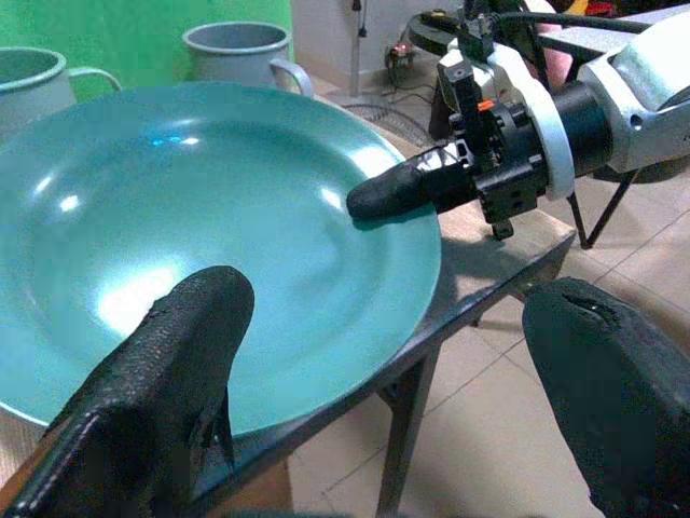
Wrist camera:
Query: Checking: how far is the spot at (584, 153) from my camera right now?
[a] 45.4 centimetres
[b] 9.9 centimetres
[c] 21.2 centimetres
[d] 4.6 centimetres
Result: [c]
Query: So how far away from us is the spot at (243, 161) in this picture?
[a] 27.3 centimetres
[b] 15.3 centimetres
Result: [a]
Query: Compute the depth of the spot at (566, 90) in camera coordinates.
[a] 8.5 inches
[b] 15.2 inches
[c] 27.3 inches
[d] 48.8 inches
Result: [a]
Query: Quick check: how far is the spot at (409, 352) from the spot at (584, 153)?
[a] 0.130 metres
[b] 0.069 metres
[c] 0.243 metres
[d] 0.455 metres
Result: [a]
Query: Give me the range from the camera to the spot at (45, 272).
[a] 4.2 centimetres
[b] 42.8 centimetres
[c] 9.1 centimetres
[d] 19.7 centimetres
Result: [d]
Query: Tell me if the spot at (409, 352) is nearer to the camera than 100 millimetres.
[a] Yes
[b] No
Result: [b]
